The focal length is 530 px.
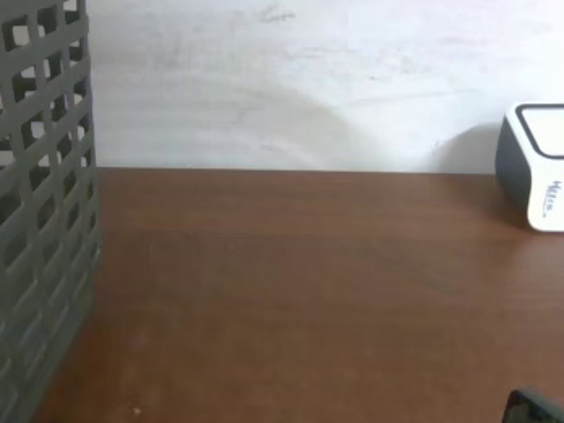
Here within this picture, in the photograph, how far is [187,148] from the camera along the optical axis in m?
0.637

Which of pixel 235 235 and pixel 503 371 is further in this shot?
pixel 235 235

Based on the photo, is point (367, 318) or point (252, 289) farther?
point (252, 289)

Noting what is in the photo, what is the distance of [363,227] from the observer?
508mm

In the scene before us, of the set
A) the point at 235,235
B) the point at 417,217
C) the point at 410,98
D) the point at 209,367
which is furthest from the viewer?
the point at 410,98

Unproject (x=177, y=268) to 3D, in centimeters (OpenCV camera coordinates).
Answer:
(-9.0, 4.9, 44.4)

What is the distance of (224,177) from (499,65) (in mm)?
320

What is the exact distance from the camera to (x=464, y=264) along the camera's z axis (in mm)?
452

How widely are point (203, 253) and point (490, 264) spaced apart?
0.245 meters

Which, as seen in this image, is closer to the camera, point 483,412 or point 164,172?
point 483,412

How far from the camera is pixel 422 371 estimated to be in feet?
1.112

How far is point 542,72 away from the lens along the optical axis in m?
0.577

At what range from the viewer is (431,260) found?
0.459 meters

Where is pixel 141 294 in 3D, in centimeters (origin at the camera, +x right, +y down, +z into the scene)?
(-11.2, 6.6, 41.0)

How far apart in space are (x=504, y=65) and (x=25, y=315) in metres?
0.526

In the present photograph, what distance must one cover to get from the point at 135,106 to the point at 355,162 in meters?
0.268

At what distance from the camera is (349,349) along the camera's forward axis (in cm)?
35.6

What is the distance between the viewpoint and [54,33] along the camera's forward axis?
271mm

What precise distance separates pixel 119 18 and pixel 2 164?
39.6 centimetres

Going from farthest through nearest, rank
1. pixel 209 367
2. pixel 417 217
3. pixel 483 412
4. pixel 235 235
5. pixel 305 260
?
pixel 417 217 → pixel 235 235 → pixel 305 260 → pixel 209 367 → pixel 483 412

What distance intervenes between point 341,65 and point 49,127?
1.246ft

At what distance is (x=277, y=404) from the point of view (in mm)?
313

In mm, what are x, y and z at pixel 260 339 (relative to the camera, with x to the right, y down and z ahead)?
(-16, 90, 365)
